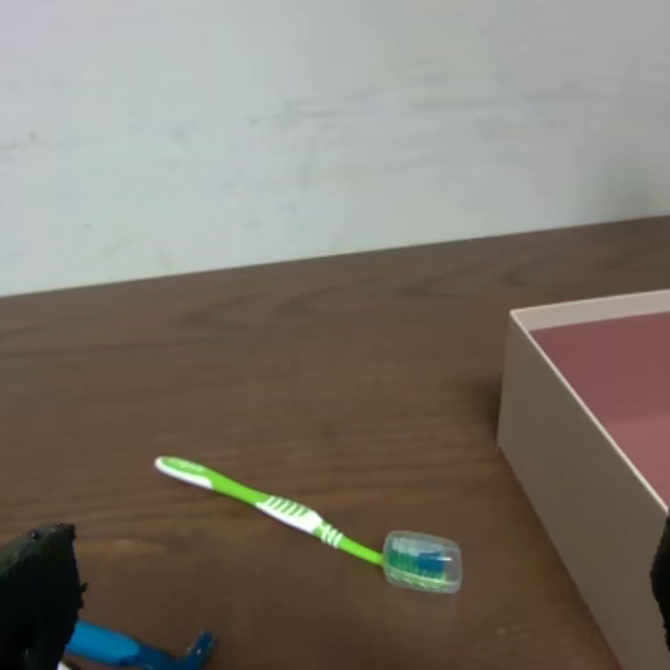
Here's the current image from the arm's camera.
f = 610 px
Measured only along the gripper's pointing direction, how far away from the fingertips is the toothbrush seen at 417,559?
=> 133 millimetres
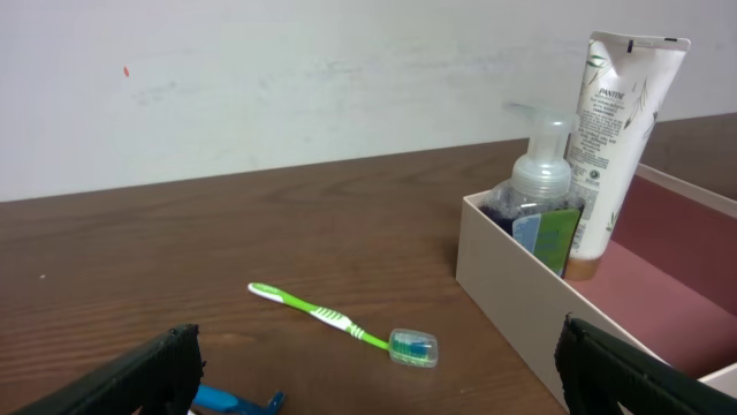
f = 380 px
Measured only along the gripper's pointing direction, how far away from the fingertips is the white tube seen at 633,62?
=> 210 millimetres
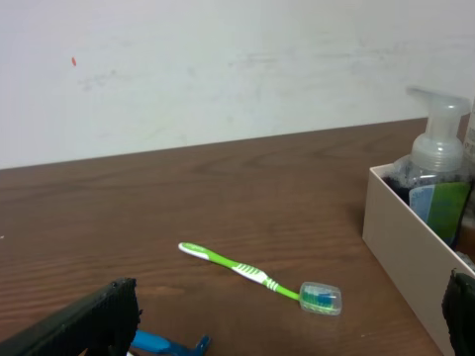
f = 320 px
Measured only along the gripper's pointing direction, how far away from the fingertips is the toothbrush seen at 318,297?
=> 132 millimetres
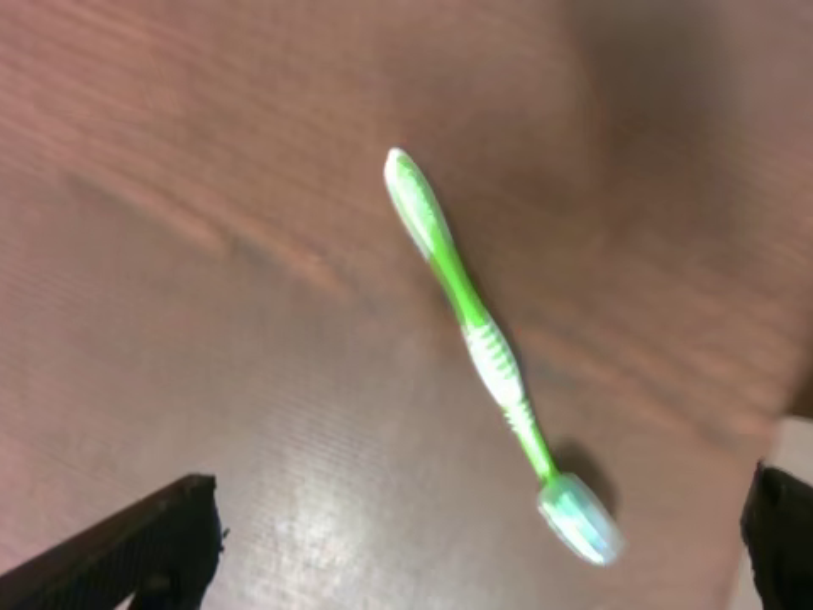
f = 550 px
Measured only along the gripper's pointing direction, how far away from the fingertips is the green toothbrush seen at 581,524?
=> 85 millimetres
